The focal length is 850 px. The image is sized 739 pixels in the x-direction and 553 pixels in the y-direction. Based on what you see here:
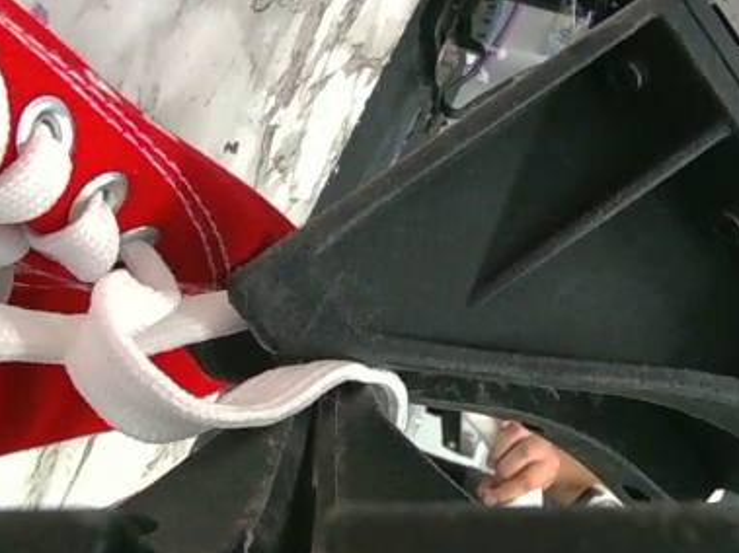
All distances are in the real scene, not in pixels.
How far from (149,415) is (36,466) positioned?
14.5 centimetres

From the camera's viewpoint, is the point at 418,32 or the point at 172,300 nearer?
the point at 172,300

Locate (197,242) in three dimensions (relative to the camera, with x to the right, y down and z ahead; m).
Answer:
(-0.029, -0.006, 0.143)

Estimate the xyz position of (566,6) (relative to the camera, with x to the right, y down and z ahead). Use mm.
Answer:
(110, -151, 470)

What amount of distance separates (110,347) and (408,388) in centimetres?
4.9

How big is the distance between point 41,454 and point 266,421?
14.9cm

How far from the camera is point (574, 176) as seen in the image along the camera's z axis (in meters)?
0.130

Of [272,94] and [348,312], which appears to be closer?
[348,312]

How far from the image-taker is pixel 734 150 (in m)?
0.130

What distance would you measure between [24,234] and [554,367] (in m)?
0.078

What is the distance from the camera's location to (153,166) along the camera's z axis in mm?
126

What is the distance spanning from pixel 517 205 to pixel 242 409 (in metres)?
0.052

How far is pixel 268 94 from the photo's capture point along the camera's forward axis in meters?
0.285

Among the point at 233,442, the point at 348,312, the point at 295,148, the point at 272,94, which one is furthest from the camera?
the point at 295,148

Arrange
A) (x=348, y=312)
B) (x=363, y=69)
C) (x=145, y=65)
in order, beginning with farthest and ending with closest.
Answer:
(x=363, y=69), (x=145, y=65), (x=348, y=312)

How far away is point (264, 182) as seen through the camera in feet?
1.012

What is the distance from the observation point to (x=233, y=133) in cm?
27.2

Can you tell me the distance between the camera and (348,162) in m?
0.394

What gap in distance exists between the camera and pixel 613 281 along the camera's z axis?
13.4cm

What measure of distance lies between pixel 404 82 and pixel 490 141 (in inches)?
12.58

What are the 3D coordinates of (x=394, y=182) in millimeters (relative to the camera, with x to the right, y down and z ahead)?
(4, -14, 124)

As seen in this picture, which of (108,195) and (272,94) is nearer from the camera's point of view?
(108,195)

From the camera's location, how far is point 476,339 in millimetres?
128
